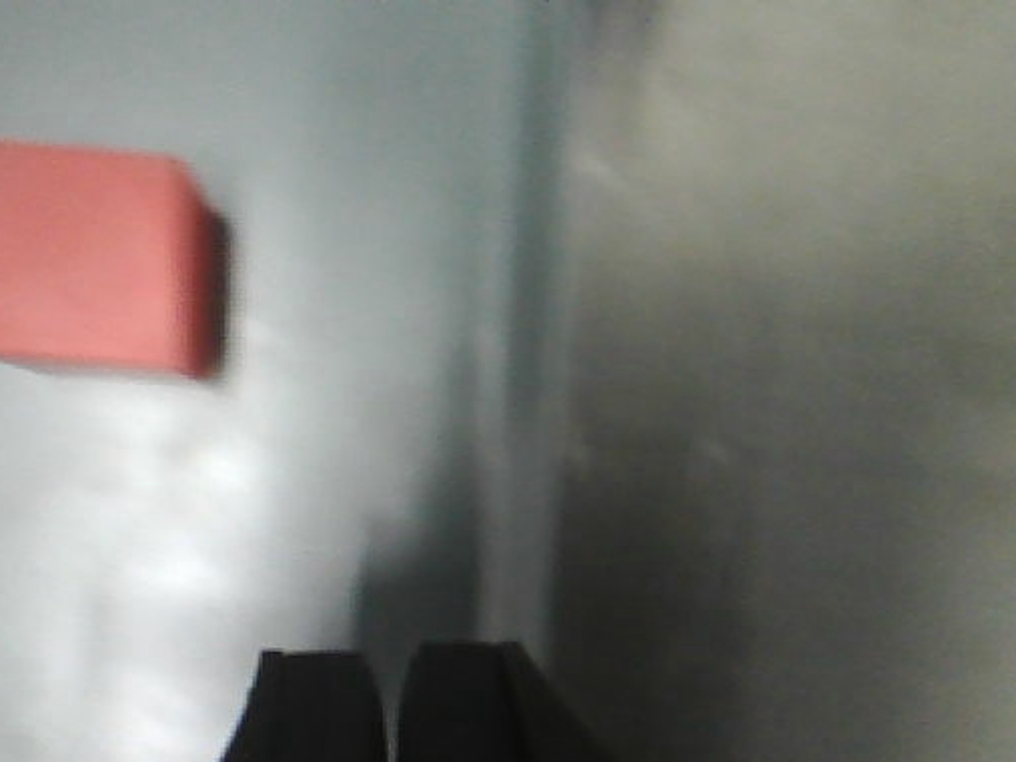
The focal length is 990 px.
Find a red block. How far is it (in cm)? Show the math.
Pixel: (97, 241)
Opposite edges: (85, 365), (102, 151)
Size in the image = sqrt((102 - 85)^2 + (365 - 151)^2) = 215 px
Physical size: about 3.6 cm
Distance = focal length * physical size / size in the image = 990 * 3.6 / 215 = 16.6 cm
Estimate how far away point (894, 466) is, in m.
0.206
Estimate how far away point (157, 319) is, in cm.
16.4
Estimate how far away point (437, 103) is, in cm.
20.3
